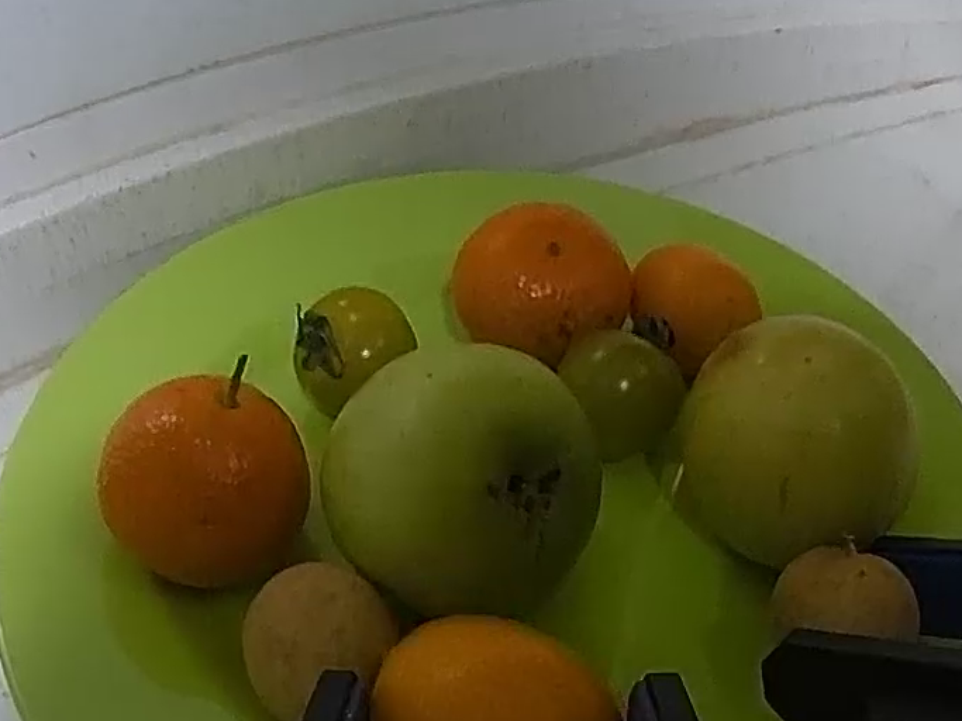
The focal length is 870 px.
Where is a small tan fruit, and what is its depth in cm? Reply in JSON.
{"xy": [316, 616], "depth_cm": 13.8}
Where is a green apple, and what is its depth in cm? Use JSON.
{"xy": [457, 469], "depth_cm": 13.7}
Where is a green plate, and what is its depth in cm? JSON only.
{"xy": [121, 666], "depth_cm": 14.2}
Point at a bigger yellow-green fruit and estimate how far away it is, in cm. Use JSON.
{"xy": [793, 438], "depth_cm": 14.8}
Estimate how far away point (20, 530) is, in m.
0.156
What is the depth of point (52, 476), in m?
0.167
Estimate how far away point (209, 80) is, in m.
0.213
